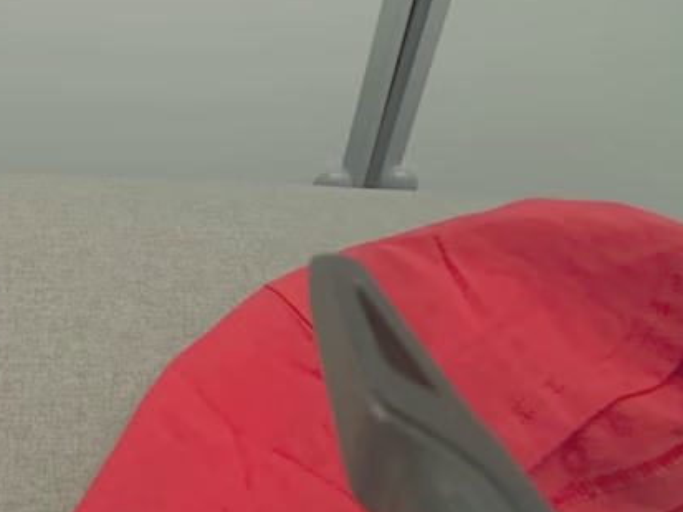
> Answer this for the image: the point at <616, 52> closer to the camera than the garment at <596, 384>? Yes or no?
No
> how far away is the point at <612, 238> from the camera in this shot
Answer in millimeters.
301 millimeters
> Please determine whether the point at <129, 237> is closer to the camera than the point at <534, 98>. Yes or no?
Yes
